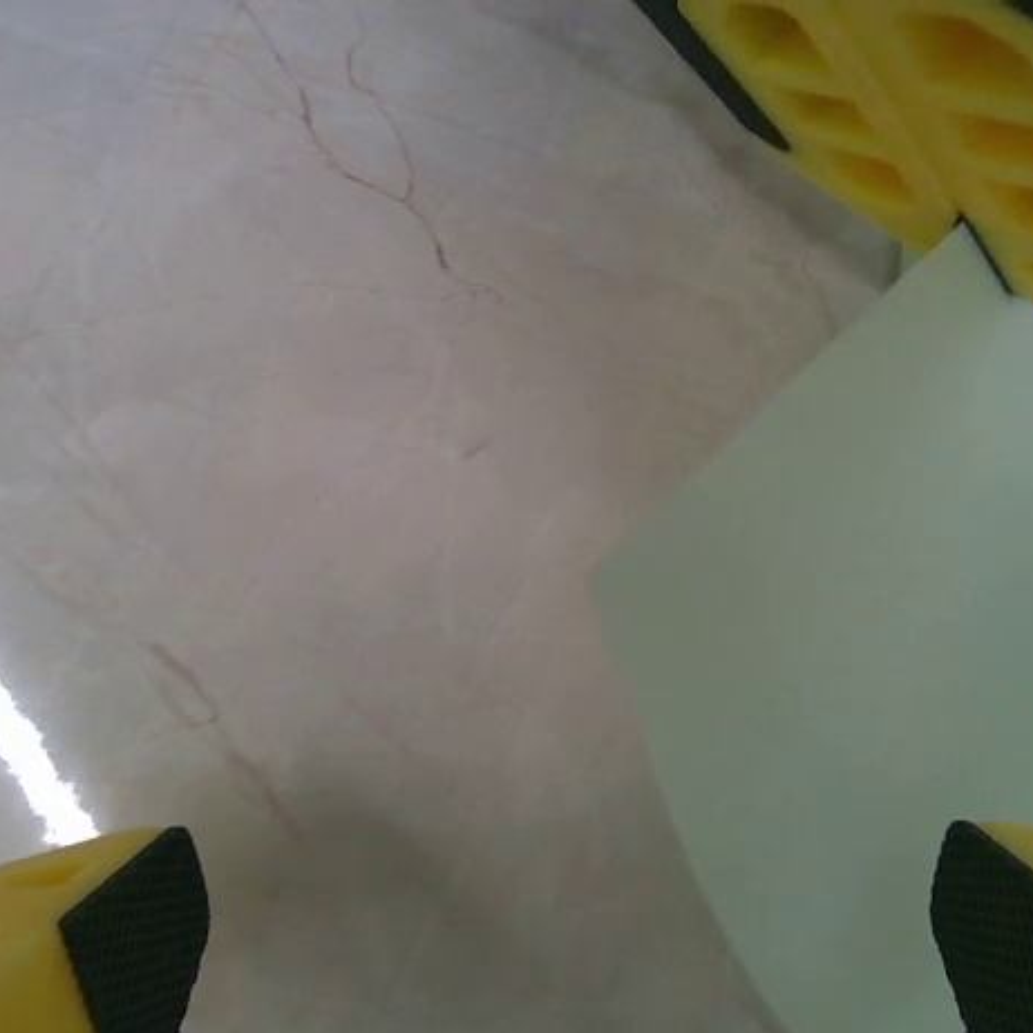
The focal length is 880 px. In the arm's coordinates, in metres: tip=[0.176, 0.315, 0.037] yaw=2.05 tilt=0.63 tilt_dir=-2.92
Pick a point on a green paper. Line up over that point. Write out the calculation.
Green paper: at (971, 582)
Spot straight below the gripper: (531, 826)
Error right in the picture ≈ 0.068 m
Error up in the picture ≈ 0.033 m
Picture right, in the arm's axes = (cos(yaw), sin(yaw)) = (cos(2.05), sin(2.05)) = (-0.461, 0.887)
Picture up, in the arm's axes = (-sin(yaw), cos(yaw)) = (-0.887, -0.461)
Move = error right × picture right + error up × picture up = 0.068 × (-0.461, 0.887) + 0.033 × (-0.887, -0.461) = (-0.061, 0.045) m
Goal = tip + move = (0.176, 0.315) + (-0.061, 0.045) = (0.115, 0.360) m
Length of the move = √((-0.061)² + 0.045²) = 0.076 m
Lined up before moving (within 0.02 m)? 0.076 ≥ 0.02, so no
